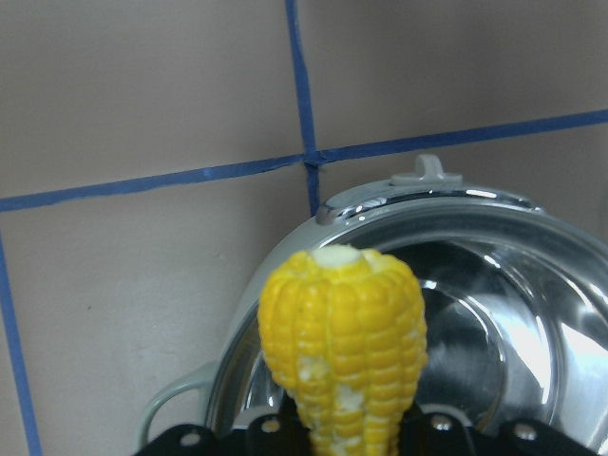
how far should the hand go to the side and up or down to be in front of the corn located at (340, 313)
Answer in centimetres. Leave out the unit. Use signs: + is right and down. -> -0.4, -4.1
